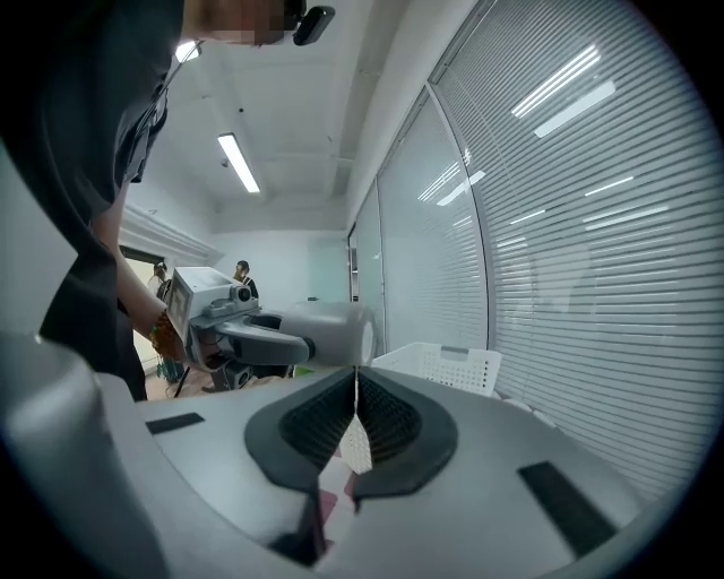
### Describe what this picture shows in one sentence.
A fisheye view past a gripper's dark, ridged jaws shows a person in dark clothing holding a similar grey device beside a white basket, in a room with a partition covered by blinds.

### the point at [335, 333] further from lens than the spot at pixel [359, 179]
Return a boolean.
False

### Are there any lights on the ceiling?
Yes, there are.

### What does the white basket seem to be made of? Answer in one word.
Plastic

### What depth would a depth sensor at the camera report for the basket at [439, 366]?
Around 47.0 cm

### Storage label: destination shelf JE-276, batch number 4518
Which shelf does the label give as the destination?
JE-276

